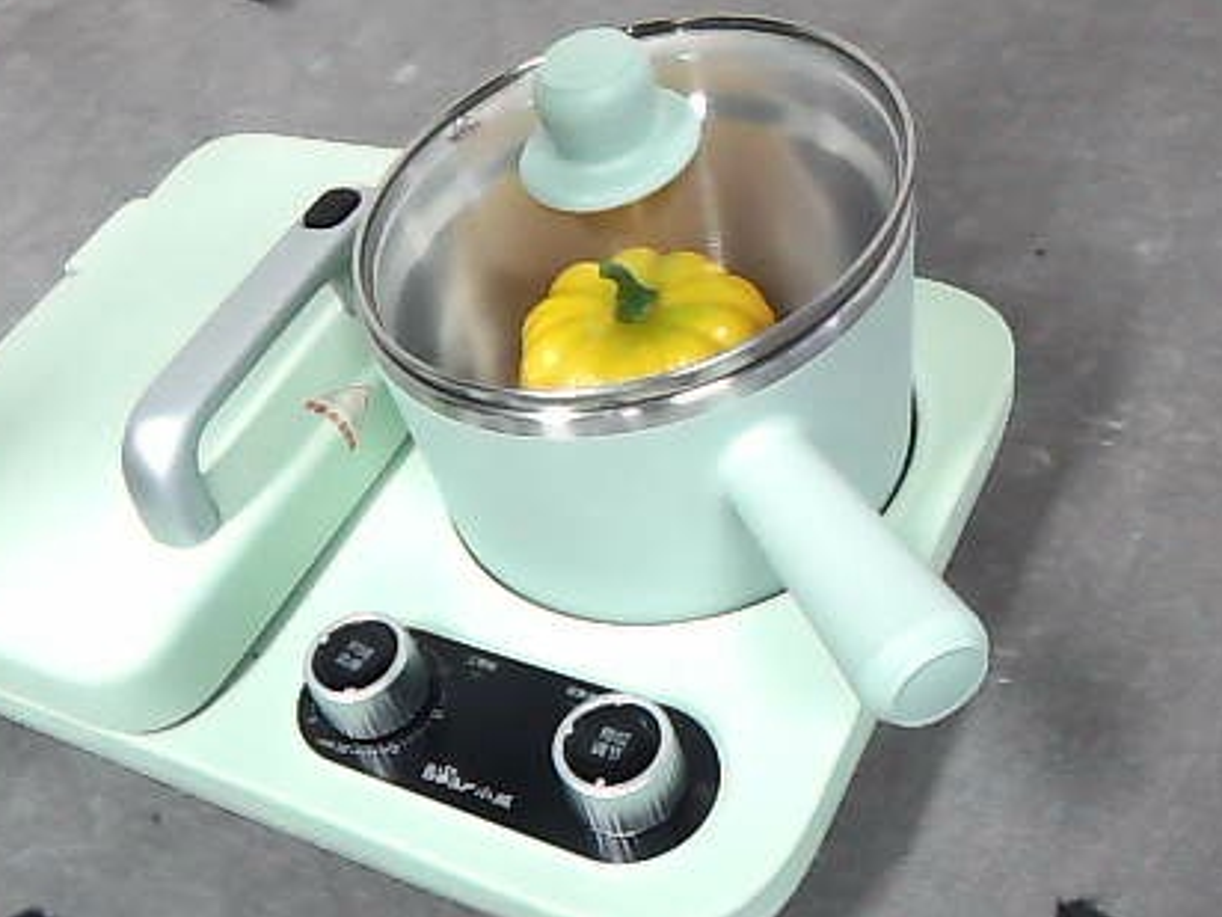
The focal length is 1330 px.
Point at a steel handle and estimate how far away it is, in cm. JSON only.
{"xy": [167, 419], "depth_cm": 39.6}
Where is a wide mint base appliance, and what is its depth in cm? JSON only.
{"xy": [321, 666], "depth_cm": 38.7}
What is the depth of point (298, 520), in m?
0.427
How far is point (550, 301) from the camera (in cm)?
41.5
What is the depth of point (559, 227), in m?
0.412
